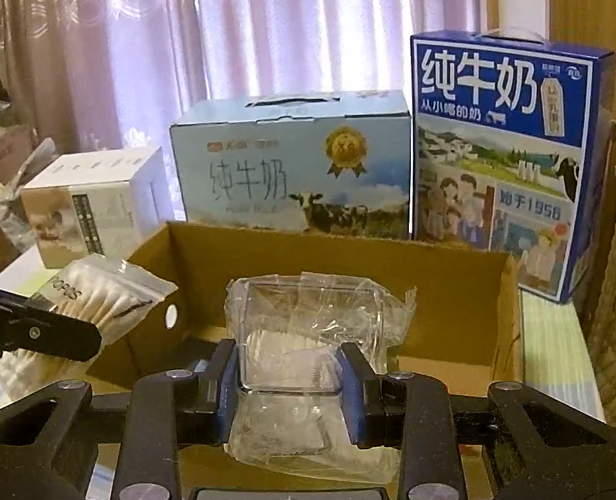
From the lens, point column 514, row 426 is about 0.074 metres away.
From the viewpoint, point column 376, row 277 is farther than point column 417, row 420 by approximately 0.356 metres.
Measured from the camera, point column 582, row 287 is 0.554 metres away.
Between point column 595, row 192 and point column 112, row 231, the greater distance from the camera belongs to point column 112, row 231.
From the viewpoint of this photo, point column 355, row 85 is 1.424 metres away.
